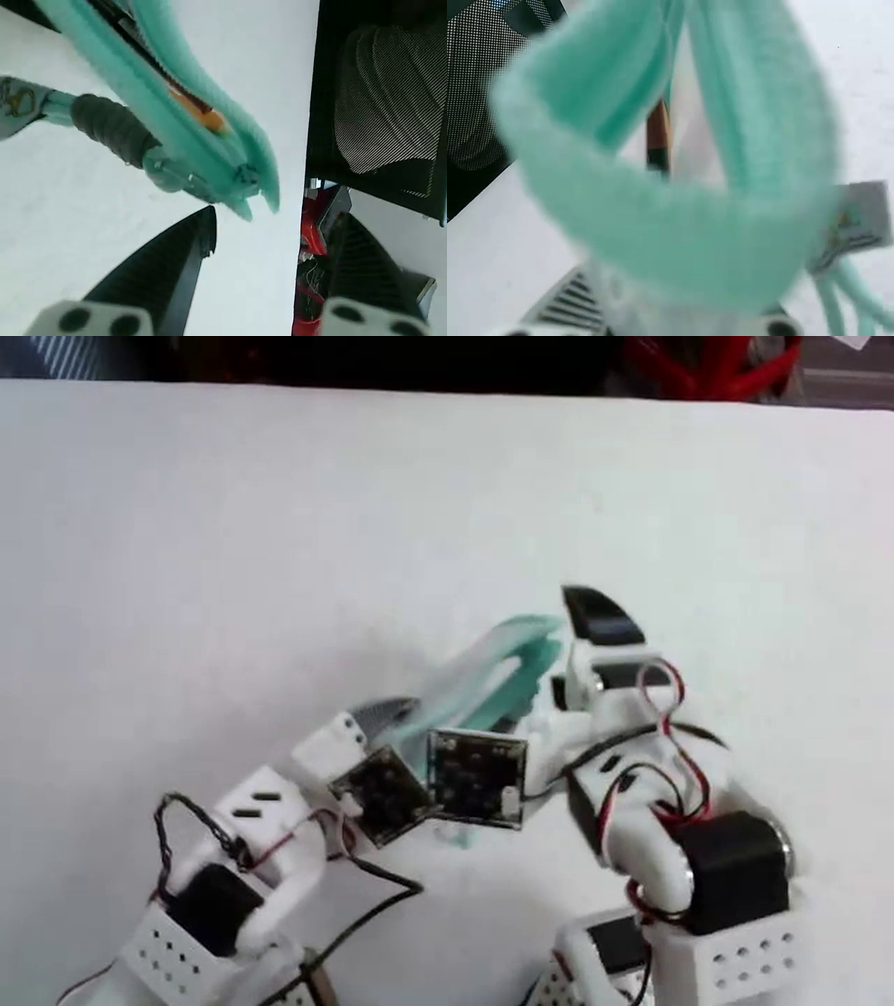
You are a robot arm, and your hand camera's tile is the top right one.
Prompt: please estimate depth for the spot at pixel (862, 165)
(Unit: cm) Round it.
Response: Around 22 cm

Prompt: please estimate depth for the spot at pixel (871, 51)
(Unit: cm) Round it.
Response: Around 27 cm

Prompt: please estimate depth for the spot at pixel (879, 73)
(Unit: cm) Round it.
Response: Around 25 cm

